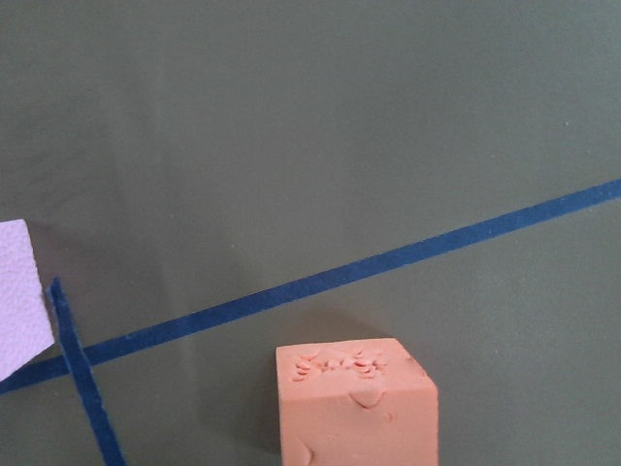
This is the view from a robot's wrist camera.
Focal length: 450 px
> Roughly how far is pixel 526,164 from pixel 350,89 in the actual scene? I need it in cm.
9.8 centimeters
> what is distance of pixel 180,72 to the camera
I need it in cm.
20.9 centimeters
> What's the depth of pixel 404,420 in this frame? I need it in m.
0.174 meters
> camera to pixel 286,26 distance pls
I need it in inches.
8.3 inches
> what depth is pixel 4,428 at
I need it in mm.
216 millimeters
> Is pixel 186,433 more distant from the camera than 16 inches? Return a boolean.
false
